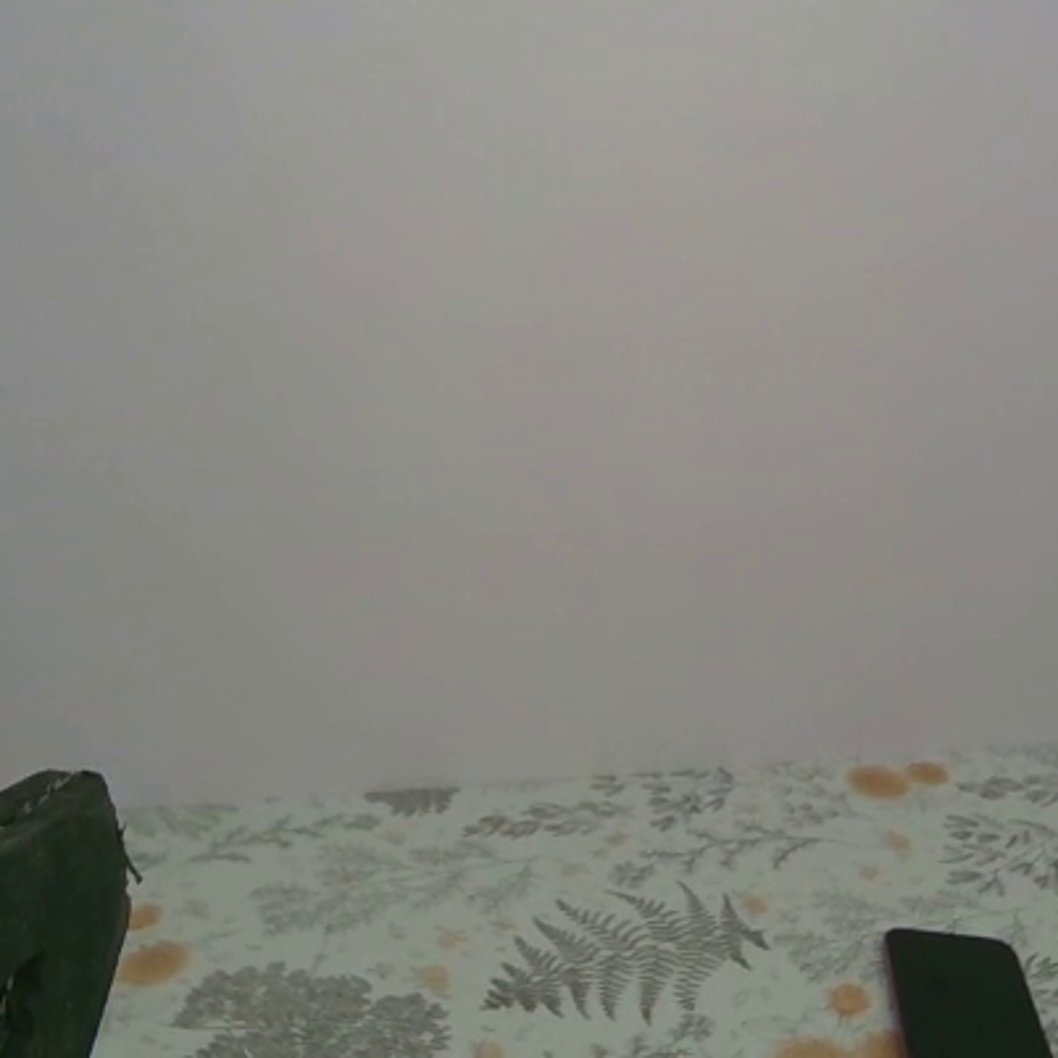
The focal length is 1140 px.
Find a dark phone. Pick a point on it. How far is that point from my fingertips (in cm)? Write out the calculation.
Where the fingertips would meet: pixel (658, 835), depth ≈ 9.5 cm
Dark phone: pixel (964, 998), depth ≈ 56.7 cm
Ahead = object depth − fingertip depth = 56.7 − 9.5 = 47.2 cm
Right of the fingertips ≈ 16.3 cm
Down from the fingertips ≈ 25.4 cm
Straight-line distance = √(ahead² + right² + down²) = √(47.2² + 16.3² + 25.4²) = 56.0 cm
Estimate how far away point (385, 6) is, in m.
0.597
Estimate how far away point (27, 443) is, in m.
0.620
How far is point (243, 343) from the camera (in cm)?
63.1
